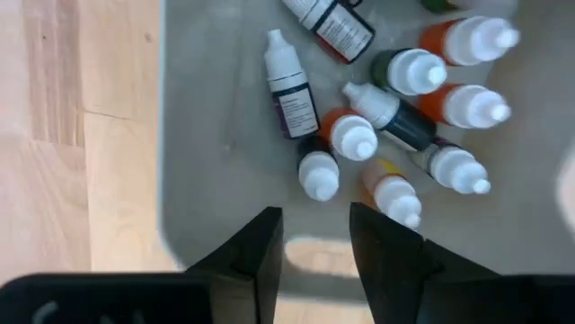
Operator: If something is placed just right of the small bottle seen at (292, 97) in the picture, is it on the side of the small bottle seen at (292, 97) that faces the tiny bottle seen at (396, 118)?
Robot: Yes.
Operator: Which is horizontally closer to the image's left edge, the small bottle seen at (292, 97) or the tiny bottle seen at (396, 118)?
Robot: The small bottle.
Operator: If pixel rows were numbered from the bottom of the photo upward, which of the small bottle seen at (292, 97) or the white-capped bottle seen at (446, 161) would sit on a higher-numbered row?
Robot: The small bottle.
